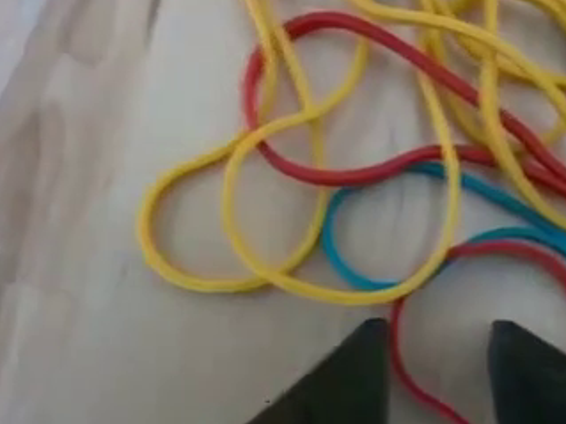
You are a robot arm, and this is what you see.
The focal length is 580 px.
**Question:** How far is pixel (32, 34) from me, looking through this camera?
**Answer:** 11.4 cm

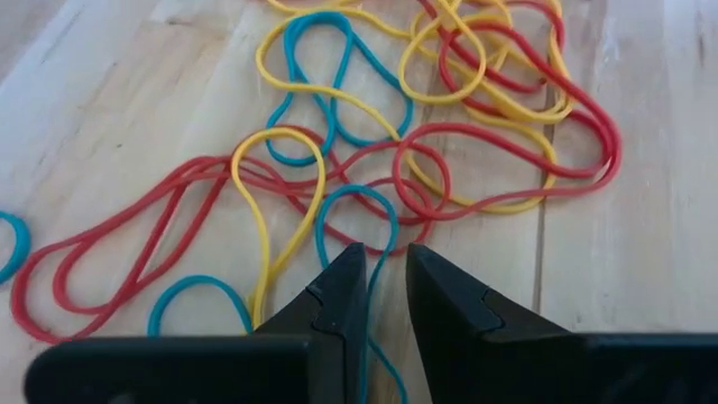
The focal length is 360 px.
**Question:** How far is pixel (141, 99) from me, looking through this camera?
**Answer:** 14.6 cm

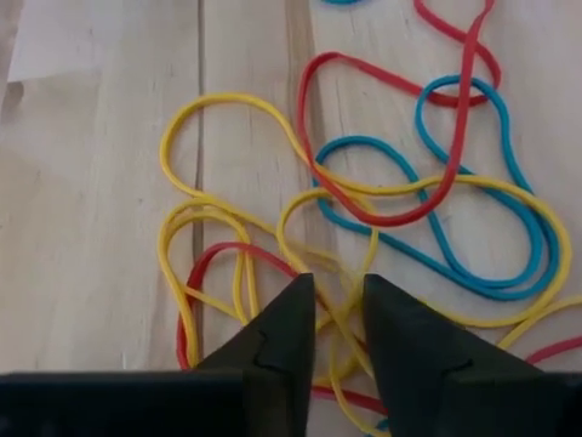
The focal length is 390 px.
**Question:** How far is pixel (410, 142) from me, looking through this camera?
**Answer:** 12.7 cm

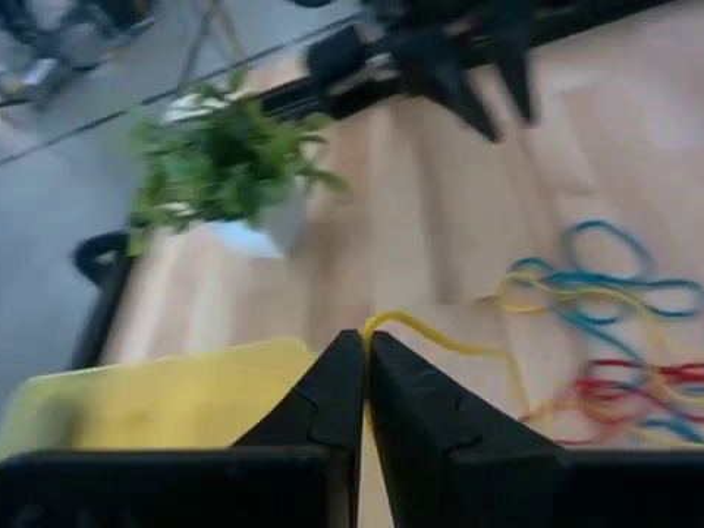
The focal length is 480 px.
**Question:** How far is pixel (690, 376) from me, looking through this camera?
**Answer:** 26.2 cm

